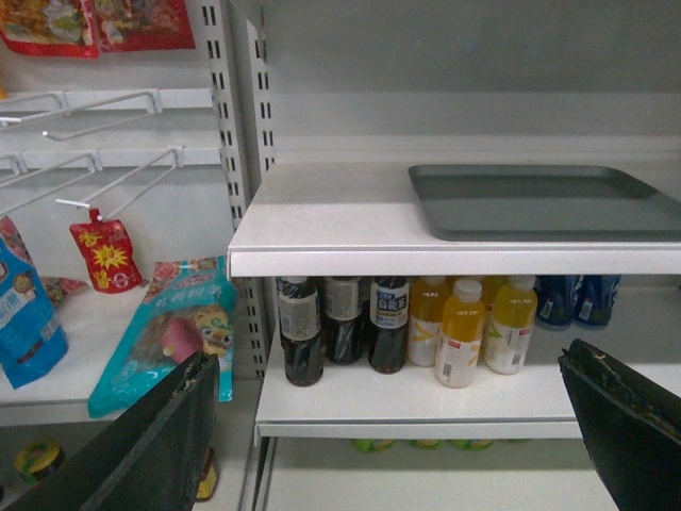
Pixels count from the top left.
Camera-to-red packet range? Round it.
about 0.84 m
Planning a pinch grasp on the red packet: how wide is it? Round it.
about 0.10 m
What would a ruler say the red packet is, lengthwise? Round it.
about 0.18 m
